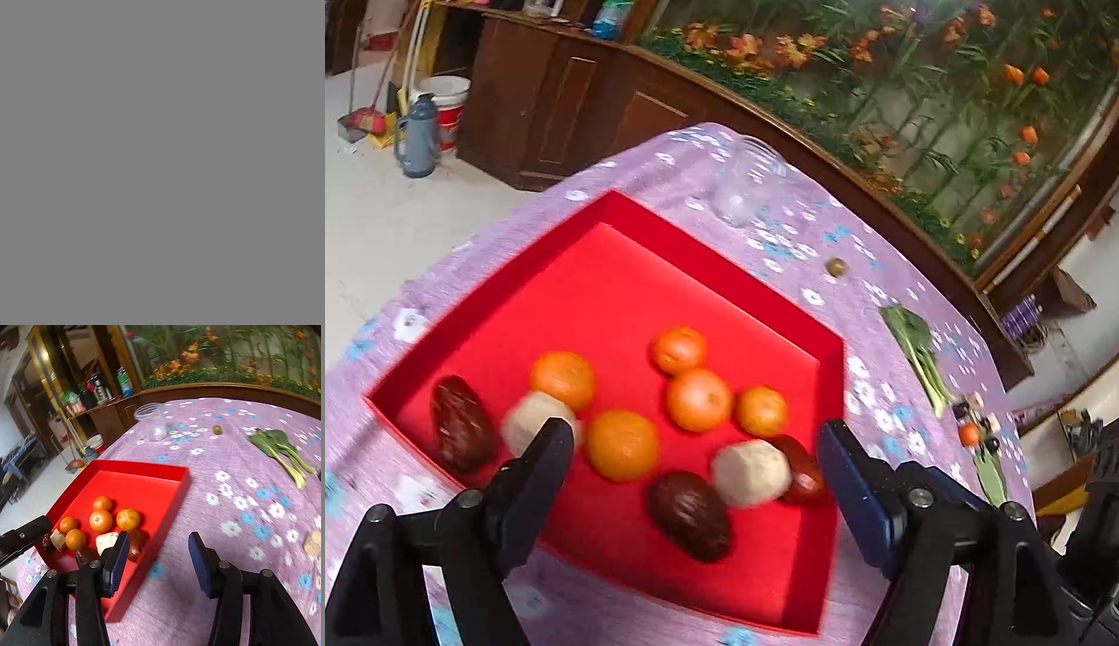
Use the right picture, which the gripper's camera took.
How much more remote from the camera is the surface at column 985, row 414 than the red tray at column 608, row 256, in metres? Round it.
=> 0.25
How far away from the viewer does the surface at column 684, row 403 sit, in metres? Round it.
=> 0.19
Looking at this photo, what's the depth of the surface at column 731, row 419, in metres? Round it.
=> 0.23
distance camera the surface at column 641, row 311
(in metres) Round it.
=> 0.25
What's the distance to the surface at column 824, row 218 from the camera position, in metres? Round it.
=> 0.58
